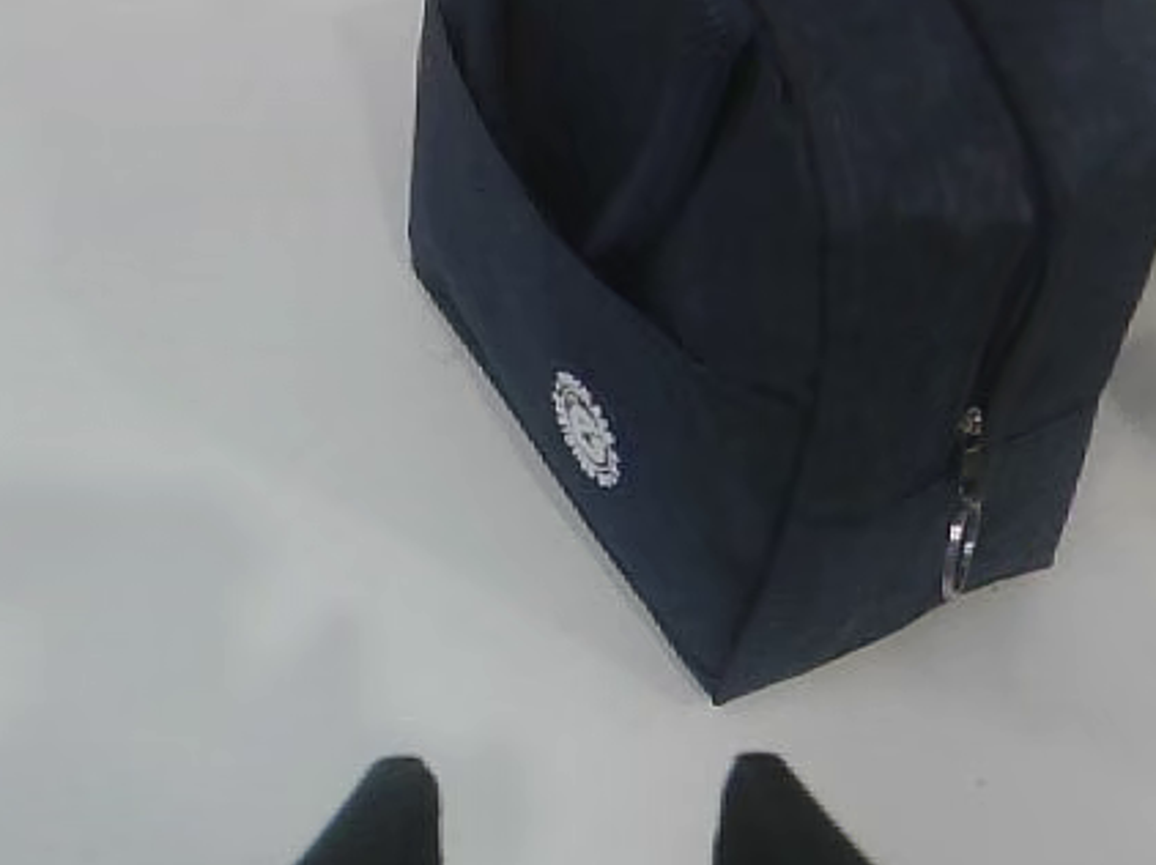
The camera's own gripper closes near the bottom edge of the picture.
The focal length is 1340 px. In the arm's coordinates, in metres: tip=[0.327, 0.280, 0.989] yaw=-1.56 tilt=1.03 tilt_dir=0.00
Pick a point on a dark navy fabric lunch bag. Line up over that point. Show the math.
Dark navy fabric lunch bag: pixel (790, 192)
Spot straight below the gripper: below the image
Error right in the image ≈ 0.046 m
Error up in the image ≈ 0.170 m
Image right, in the arm's axes = (cos(yaw), sin(yaw)) = (cos(-1.56), sin(-1.56)) = (0.011, -1.000)
Image up, in the arm's axes = (-sin(yaw), cos(yaw)) = (1.000, 0.011)
Move = error right * image right + error up * image up = 0.046 * (0.011, -1.000) + 0.170 * (1.000, 0.011) = (0.171, -0.044) m
Target = tip + move = (0.327, 0.280) + (0.171, -0.044) = (0.498, 0.236) m
Distance to move = sqrt(0.171^2 + (-0.044)^2) = 0.177 m
Lined up already (within 0.02 m)? 0.177 >= 0.02, so no
